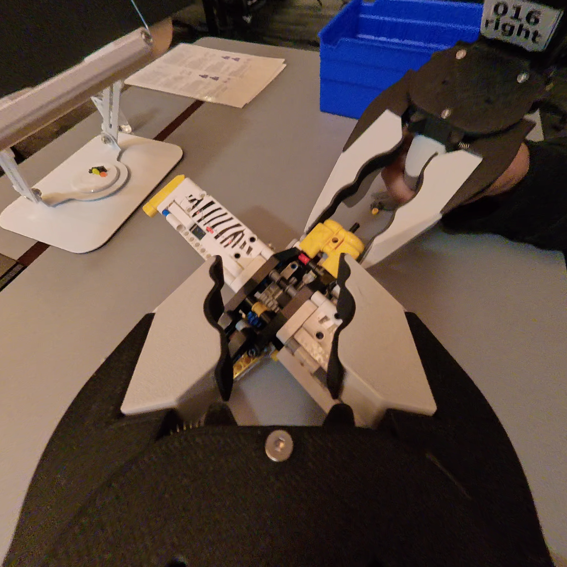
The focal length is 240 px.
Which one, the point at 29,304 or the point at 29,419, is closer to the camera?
the point at 29,419

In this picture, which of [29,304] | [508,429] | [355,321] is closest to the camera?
[355,321]

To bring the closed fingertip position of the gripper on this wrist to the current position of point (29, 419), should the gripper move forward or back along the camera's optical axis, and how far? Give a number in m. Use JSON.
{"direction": "forward", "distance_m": 0.053}

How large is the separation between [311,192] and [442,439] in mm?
324

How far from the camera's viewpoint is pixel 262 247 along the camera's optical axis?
169mm

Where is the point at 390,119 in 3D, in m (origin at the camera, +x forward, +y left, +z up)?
(0.168, -0.076, 0.116)

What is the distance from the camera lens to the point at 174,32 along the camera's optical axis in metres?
2.359

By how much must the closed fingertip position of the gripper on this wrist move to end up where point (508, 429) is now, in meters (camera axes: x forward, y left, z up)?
(0.044, -0.186, -0.135)

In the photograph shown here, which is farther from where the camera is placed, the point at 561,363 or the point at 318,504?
the point at 561,363

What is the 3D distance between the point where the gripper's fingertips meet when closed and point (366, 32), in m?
0.586

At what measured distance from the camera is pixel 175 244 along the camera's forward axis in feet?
0.967

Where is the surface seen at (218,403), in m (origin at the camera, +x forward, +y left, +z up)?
(0.071, 0.020, -0.036)

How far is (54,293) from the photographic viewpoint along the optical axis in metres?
0.265

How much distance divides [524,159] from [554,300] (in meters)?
0.160

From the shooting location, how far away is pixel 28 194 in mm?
288

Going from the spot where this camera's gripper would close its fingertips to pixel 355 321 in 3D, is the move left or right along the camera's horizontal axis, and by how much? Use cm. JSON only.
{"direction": "right", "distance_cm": 2.6}

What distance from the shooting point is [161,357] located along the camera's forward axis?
7.4cm

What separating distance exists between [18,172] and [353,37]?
0.581 meters

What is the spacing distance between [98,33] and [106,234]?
0.638 feet

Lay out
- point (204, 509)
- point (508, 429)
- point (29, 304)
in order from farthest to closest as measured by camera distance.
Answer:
point (29, 304)
point (508, 429)
point (204, 509)

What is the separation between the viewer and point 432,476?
0.151 ft

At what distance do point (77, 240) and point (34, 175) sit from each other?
177mm

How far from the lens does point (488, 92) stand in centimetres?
14.8

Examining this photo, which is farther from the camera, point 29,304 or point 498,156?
point 29,304

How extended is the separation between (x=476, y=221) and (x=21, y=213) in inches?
22.47

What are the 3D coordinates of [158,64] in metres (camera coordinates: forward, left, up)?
(0.534, 0.281, 0.492)

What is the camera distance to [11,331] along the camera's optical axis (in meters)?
0.244
